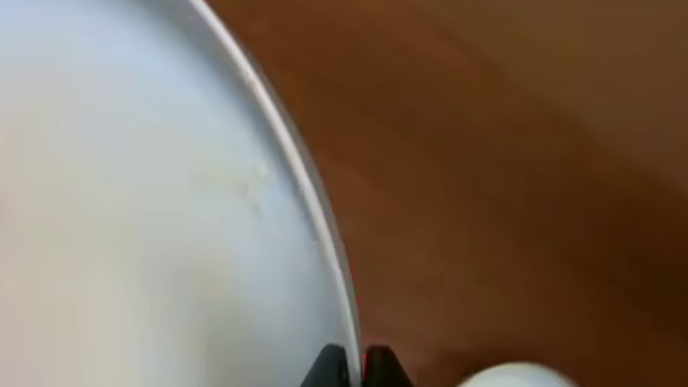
Operator: depth from camera for point 442,25
[inches] Tell me briefly.
Robot: Point 442,25 is at a depth of 16.5 in.
Operator: Estimate depth: point 30,275. [inches] Tell me briefly.
Robot: Seen from the camera, point 30,275 lies at a depth of 4.5 in.
Operator: Between point 13,361 and point 539,118, which is nearer the lens? Tell me briefly.
Robot: For point 539,118 versus point 13,361, closer to the camera is point 13,361.
